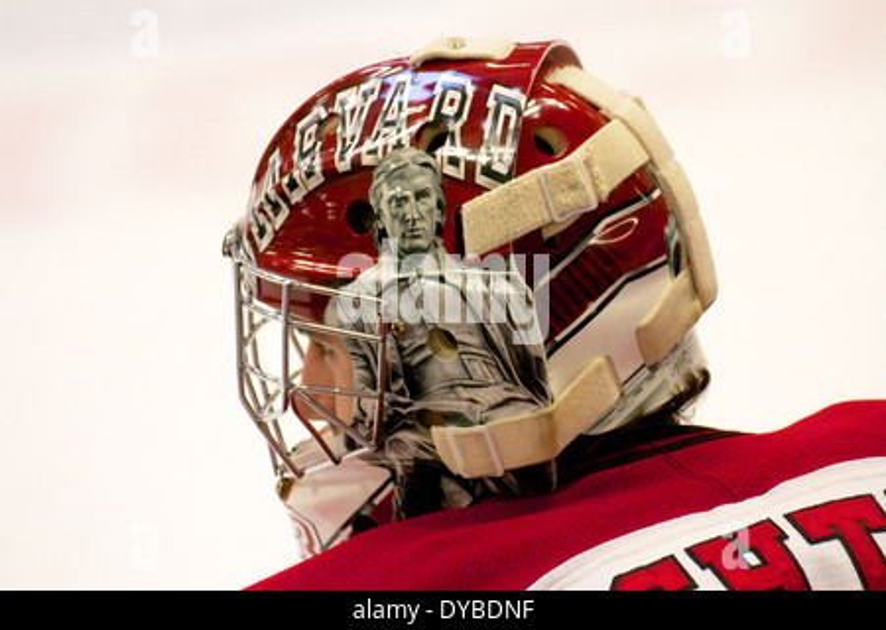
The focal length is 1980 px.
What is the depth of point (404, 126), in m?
1.152
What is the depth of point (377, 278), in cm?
114.3
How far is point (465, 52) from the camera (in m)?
1.182
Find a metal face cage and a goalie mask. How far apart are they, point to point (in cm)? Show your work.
Metal face cage: pixel (284, 369), depth ≈ 118.8 cm
Goalie mask: pixel (457, 278), depth ≈ 113.3 cm
Offset in the image plane ≈ 11.6 cm
Depth offset = 118.8 - 113.3 = 5.5 cm
Total distance = √(offset in the image plane² + depth offset²) = √(11.6² + 5.5²) = 12.8 cm
